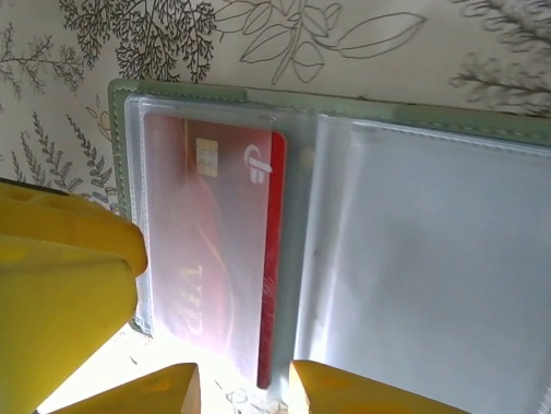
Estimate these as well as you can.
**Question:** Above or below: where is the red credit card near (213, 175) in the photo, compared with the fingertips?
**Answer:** The red credit card near (213, 175) appears above the fingertips in the photo.

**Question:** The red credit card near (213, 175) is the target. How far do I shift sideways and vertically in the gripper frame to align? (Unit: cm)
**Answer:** Move the gripper 0.9 cm to the left and 2.9 cm up.

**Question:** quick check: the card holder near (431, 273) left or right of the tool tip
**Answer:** right

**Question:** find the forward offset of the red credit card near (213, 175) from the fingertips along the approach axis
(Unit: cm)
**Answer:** Around 5.2 cm to go.

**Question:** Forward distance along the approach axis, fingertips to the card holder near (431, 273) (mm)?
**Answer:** Close to 16 mm.

